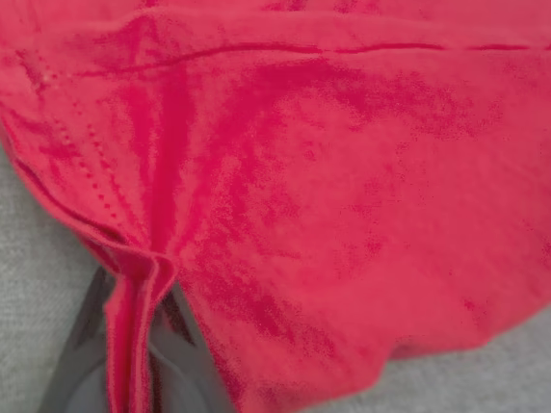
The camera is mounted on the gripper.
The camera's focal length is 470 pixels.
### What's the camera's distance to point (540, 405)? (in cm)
around 11 cm

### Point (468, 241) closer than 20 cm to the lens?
yes

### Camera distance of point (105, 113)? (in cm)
around 10 cm

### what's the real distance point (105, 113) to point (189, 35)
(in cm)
around 3 cm

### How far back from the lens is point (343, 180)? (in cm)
around 12 cm

